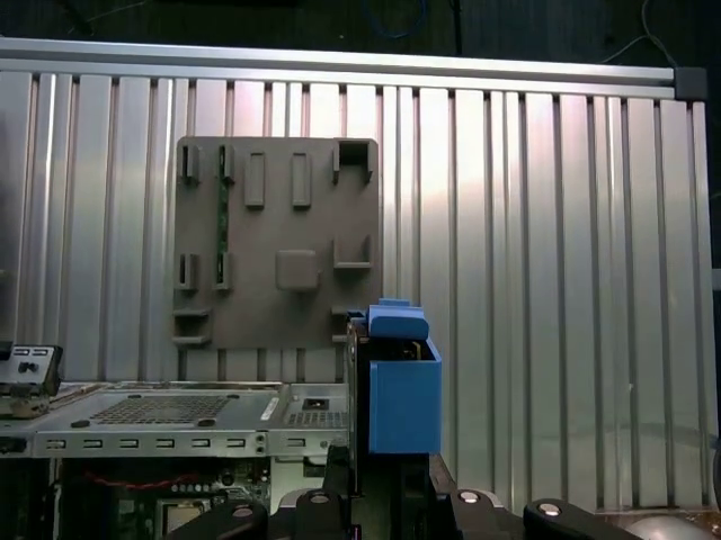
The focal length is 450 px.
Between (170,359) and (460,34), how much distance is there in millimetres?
1286

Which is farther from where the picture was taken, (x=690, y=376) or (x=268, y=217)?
(x=690, y=376)

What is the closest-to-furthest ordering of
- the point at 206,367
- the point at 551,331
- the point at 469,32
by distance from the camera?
the point at 206,367
the point at 551,331
the point at 469,32

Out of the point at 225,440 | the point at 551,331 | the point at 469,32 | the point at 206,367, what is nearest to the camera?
the point at 225,440

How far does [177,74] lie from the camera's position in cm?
46.3

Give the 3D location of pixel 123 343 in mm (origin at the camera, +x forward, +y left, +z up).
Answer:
(443, 238, -68)

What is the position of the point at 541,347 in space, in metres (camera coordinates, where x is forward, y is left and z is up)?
(0.476, -0.193, -0.077)

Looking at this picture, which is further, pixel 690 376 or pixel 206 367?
pixel 690 376

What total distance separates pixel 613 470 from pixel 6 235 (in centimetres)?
67.6

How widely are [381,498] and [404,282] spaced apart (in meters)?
0.356

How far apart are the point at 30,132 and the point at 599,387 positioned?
0.653 metres

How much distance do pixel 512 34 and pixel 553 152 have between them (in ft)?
3.524

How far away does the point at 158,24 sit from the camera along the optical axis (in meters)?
1.278

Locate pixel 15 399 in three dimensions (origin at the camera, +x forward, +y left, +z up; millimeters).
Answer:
(310, 243, -88)

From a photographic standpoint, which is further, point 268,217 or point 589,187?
point 589,187

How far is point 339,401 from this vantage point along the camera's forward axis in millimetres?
425

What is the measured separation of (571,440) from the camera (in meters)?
0.472

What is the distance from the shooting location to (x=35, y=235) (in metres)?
0.443

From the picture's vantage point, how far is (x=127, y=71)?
459 mm

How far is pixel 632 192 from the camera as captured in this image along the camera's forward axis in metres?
0.492

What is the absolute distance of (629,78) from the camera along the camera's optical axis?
1.634ft

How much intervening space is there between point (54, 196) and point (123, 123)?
101 mm

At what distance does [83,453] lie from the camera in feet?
0.896
